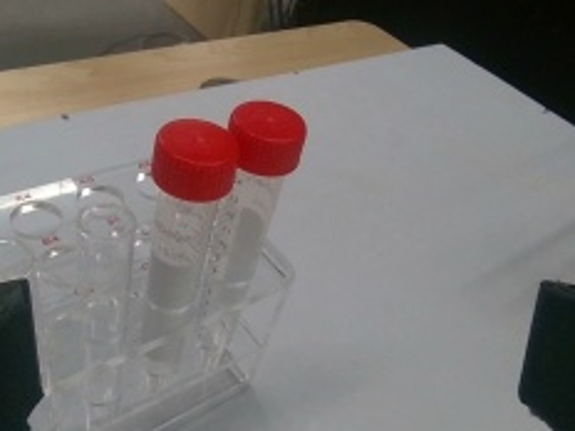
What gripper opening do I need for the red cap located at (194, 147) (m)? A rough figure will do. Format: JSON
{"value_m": 0.02}
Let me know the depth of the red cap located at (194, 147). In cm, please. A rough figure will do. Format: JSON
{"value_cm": 13}
